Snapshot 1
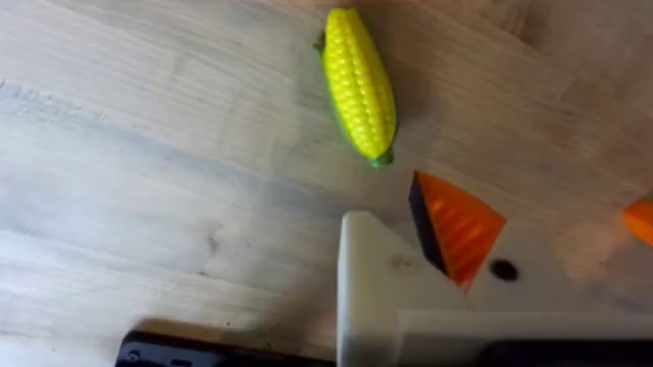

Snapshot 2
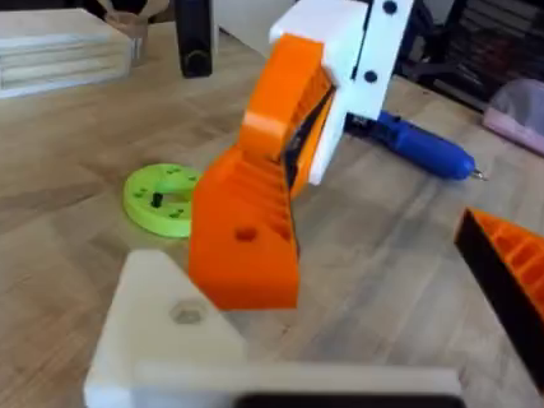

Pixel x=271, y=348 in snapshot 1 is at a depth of 11.8 inches.
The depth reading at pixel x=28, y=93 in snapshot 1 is 8.3 inches.
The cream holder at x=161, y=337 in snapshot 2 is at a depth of 4.1 inches.
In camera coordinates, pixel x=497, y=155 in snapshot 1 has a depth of 10.8 inches.
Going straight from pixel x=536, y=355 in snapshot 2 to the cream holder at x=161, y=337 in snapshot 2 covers 3.9 inches.
